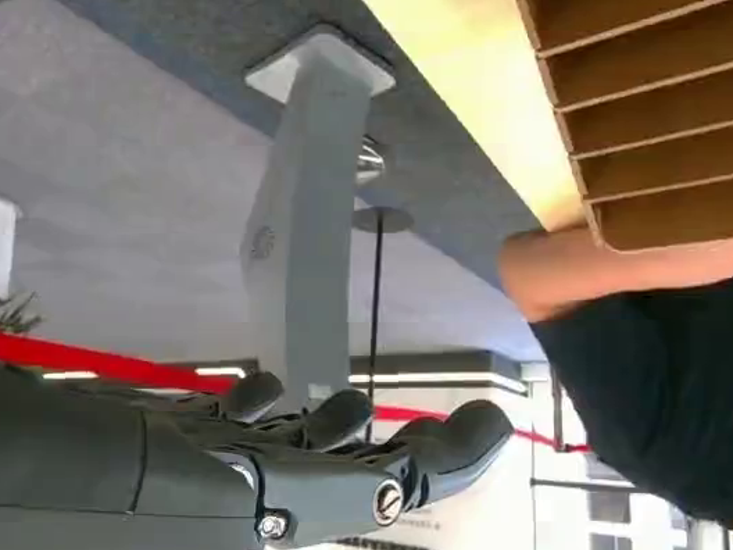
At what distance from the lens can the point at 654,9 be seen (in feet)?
0.691

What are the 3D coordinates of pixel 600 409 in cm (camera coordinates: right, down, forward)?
(29.0, 16.8, 76.9)

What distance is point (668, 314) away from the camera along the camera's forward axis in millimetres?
808

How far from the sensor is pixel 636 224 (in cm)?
29.1

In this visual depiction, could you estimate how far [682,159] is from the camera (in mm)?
261

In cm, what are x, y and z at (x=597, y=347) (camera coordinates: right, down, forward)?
(27.5, 8.8, 73.9)

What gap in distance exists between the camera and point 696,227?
27.7 cm

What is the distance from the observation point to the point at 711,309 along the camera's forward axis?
800 millimetres

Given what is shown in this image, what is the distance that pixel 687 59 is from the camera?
0.735 ft

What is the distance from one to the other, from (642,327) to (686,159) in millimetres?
549

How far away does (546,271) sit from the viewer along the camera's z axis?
680 millimetres

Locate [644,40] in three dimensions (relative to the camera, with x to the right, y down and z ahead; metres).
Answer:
(0.105, -0.089, 0.235)

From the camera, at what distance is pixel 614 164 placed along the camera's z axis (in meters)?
0.277
